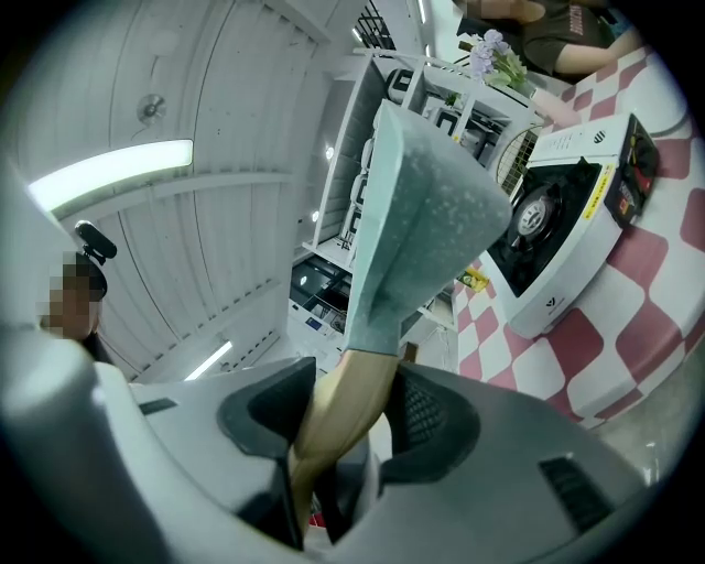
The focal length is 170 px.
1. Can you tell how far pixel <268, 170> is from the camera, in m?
1.741
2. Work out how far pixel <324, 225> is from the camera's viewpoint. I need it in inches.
66.1
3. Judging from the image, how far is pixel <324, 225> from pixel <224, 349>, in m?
2.456
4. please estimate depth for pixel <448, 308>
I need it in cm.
174.9
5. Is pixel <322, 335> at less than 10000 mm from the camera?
yes
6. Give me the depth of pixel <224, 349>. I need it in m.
2.168
